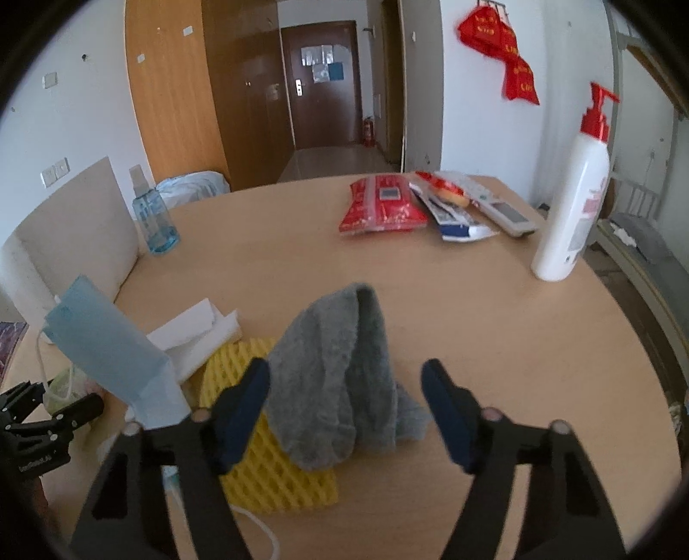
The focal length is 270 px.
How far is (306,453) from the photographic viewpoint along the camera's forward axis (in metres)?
0.098

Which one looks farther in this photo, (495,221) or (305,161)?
(305,161)

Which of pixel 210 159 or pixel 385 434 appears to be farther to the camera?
pixel 210 159

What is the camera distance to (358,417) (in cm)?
11.5

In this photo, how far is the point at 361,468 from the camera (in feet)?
0.385

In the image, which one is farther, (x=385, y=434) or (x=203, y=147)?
(x=203, y=147)

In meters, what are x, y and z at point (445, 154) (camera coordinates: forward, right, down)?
(1.263, 0.564, -0.778)

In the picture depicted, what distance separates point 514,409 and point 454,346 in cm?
6.1

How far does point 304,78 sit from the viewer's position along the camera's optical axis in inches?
106.46

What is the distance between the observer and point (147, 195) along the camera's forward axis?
0.246 meters

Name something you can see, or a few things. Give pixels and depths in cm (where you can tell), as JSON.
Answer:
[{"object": "pump bottle", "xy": [577, 198]}, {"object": "remote", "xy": [500, 206], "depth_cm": 27.4}, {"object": "grey cloth", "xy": [345, 366], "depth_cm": 10.3}]

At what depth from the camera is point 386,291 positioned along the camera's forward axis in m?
0.211

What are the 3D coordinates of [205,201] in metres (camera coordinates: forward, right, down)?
(0.406, -0.251, -0.164)

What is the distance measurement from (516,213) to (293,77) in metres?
3.855

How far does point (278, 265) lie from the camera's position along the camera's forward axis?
0.247 metres

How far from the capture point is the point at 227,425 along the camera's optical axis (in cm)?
6.8

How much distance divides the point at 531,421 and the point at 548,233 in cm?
15.5

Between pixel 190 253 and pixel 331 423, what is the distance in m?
0.281
